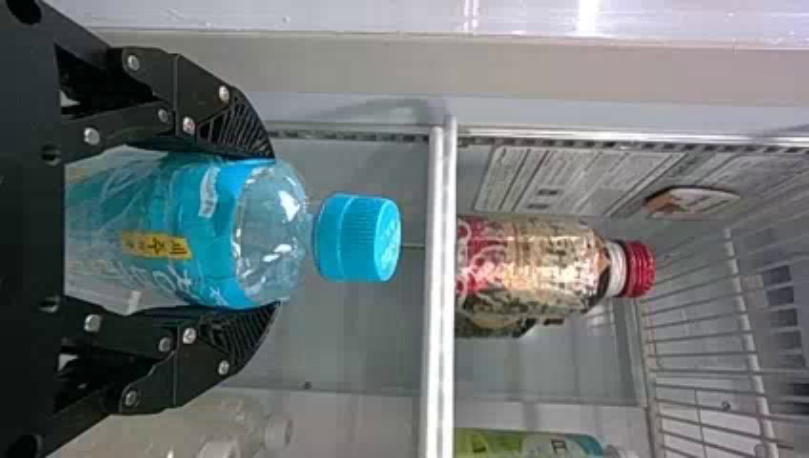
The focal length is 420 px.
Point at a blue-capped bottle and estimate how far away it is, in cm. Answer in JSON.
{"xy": [197, 228], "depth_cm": 14.1}
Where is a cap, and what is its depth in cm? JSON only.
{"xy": [357, 229], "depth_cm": 15.0}
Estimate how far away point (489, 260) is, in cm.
24.3
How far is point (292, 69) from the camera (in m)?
0.234
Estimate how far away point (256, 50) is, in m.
0.221
